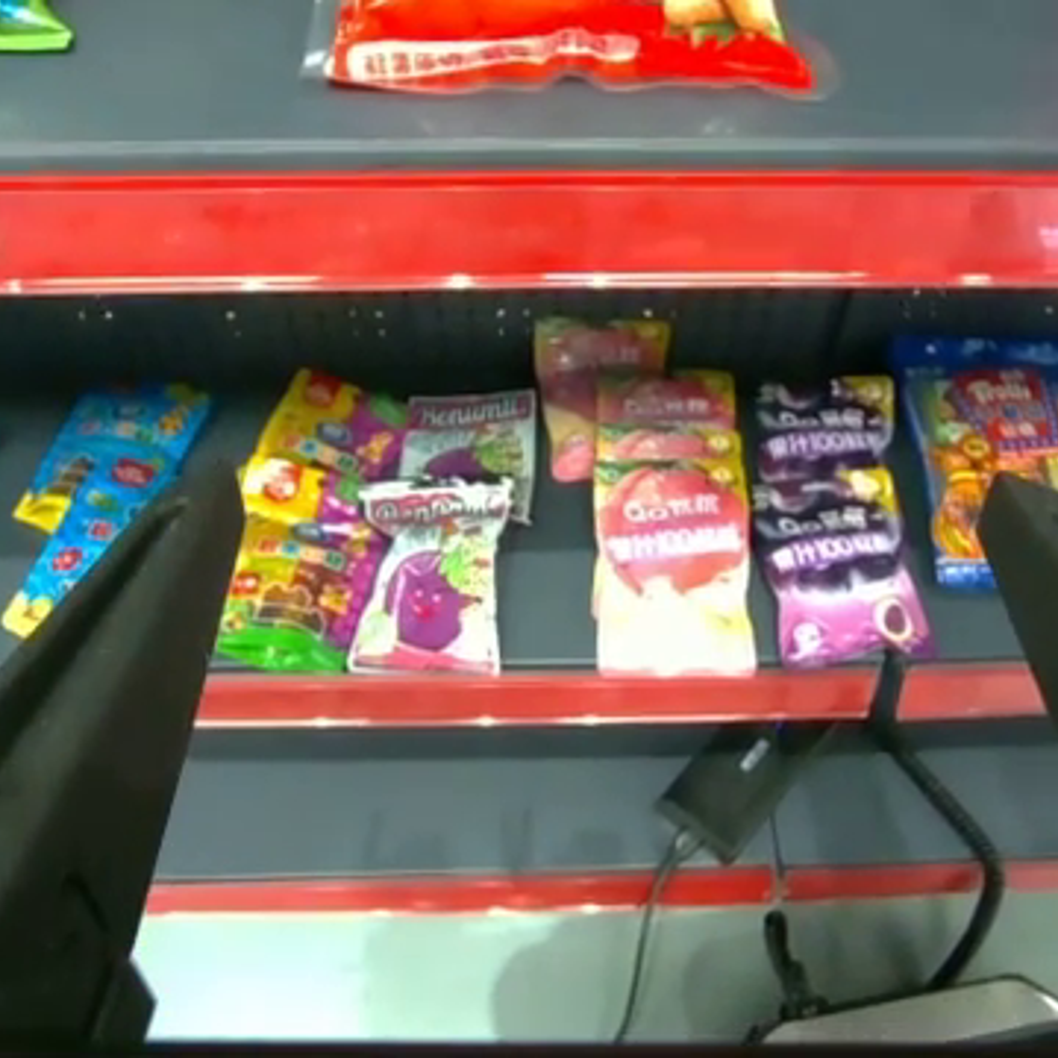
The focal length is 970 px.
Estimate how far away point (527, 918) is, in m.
0.992
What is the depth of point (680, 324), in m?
0.788
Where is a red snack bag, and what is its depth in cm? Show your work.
Position in the image: (418, 45)
Endpoints: (336, 43), (792, 47)
Apparent span = sqrt((792 - 336)**2 + (47 - 43)**2) = 456 px
Real span ~ 16.6 cm
Distance from the camera = focal length * real span / apparent span = 970 * 16.6 / 456 = 35.3 cm
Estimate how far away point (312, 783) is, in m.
1.006
